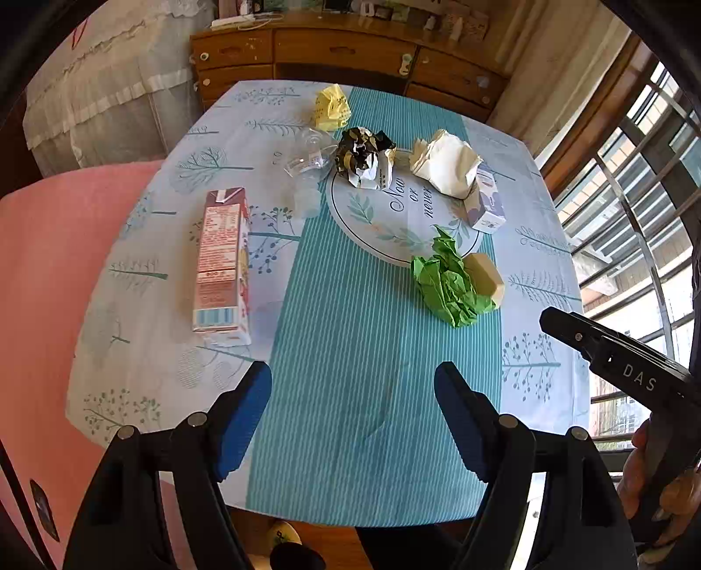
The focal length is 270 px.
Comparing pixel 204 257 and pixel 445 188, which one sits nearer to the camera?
pixel 204 257

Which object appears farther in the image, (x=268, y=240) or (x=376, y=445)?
(x=268, y=240)

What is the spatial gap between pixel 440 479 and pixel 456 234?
266 mm

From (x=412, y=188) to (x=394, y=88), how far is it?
0.76 m

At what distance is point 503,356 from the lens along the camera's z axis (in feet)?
0.82

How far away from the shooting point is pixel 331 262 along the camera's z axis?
10.36 inches

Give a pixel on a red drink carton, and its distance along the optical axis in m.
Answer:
[221,263], 0.191 m

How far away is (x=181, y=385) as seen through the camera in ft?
0.65

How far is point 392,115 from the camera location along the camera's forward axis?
0.39 meters

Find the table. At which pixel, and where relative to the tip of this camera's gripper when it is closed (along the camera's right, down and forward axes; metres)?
(351, 351), offset (0.002, 0.013, 0.102)

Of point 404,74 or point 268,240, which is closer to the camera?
point 268,240

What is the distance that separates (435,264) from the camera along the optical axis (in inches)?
9.09

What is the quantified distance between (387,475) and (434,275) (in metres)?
0.18

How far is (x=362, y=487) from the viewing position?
0.19 m

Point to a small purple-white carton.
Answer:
[489,204]

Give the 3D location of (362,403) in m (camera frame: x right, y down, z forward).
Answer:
(0.011, 0.090, 0.217)

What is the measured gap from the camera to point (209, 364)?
8.26 inches

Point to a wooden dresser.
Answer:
[342, 53]

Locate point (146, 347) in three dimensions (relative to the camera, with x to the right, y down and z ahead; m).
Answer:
(-0.195, 0.050, 0.203)

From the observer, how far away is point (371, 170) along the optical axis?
28.1cm

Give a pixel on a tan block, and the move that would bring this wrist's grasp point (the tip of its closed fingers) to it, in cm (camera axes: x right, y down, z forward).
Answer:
[484, 274], offset (13.0, -5.6, 10.5)

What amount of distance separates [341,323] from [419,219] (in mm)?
155

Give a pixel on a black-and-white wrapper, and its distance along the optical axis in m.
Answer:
[364, 156], 0.269 m
